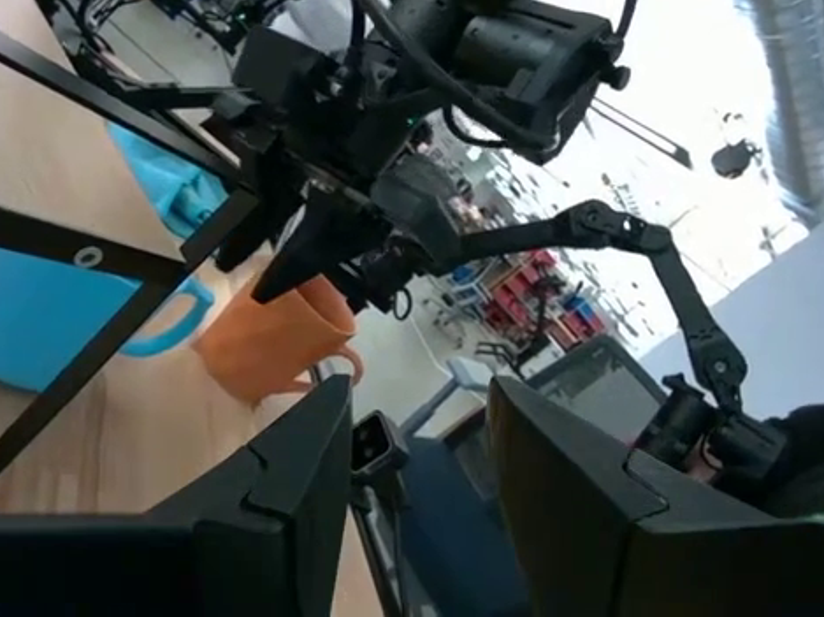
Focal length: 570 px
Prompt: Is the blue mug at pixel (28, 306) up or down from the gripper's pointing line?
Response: down

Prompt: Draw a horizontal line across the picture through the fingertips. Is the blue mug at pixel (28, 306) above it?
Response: yes

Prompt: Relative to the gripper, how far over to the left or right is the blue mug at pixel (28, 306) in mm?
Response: left 162 mm

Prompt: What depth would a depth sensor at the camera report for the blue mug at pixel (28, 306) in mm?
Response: about 245 mm

